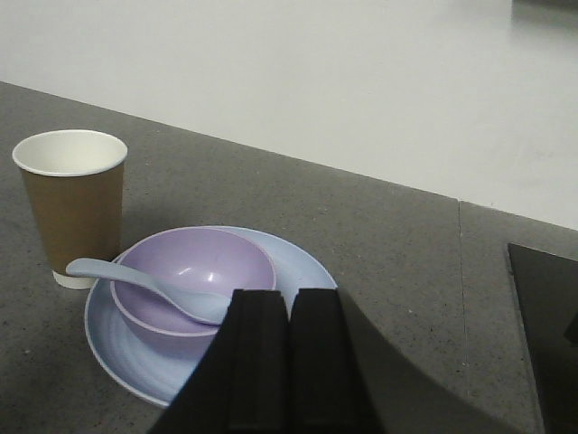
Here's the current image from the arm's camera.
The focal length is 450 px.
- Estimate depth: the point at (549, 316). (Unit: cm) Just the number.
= 47
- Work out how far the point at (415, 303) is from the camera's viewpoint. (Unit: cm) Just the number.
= 47
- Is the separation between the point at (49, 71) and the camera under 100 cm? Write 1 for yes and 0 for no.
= 1
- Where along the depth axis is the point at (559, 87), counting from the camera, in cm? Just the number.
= 60
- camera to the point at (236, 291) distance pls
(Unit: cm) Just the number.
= 11
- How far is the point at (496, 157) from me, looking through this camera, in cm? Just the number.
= 66
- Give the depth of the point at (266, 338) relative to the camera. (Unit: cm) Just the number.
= 9
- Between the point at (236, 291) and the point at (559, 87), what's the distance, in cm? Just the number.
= 63
